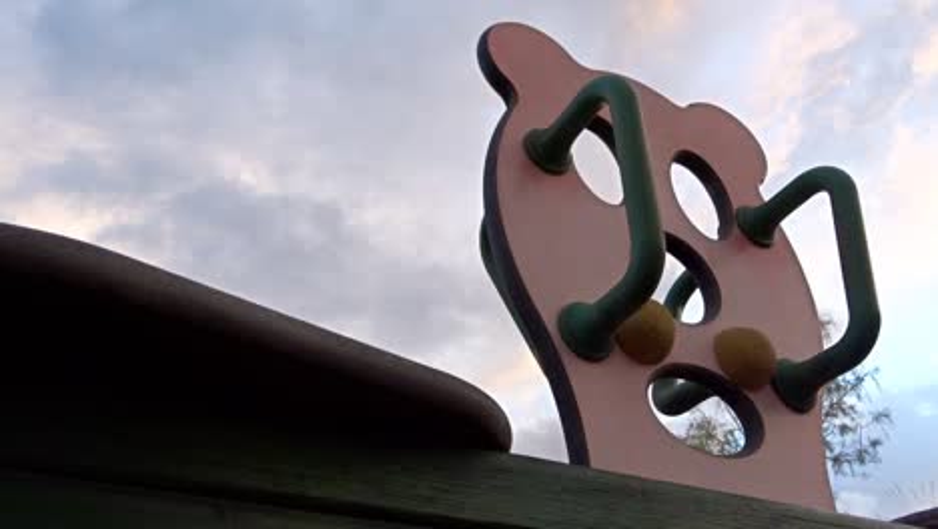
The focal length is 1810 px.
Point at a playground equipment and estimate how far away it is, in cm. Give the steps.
Location: (624, 261)
Edges: (488, 33), (828, 505)
Span in pixels = sqrt((828 - 488)**2 + (505 - 33)**2) = 582 px
Real span ~ 46.8 cm
Distance from the camera = focal length * real span / span in pixels = 1810 * 46.8 / 582 = 145.5 cm
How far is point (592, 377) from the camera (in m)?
1.35
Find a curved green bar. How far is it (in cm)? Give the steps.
Location: (636, 199)
Edges: (602, 77), (608, 353)
Span in pixels = sqrt((608 - 602)**2 + (353 - 77)**2) = 276 px
Real span ~ 20.3 cm
Distance from the camera = focal length * real span / span in pixels = 1810 * 20.3 / 276 = 133.1 cm
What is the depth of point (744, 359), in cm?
145.1
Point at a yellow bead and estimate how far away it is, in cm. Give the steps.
Location: (746, 357)
Edges: (720, 331), (768, 381)
Span in pixels = sqrt((768 - 720)**2 + (381 - 331)**2) = 69 px
Real span ~ 5.6 cm
Distance from the camera = focal length * real span / span in pixels = 1810 * 5.6 / 69 = 146.9 cm
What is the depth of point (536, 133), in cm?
148.1
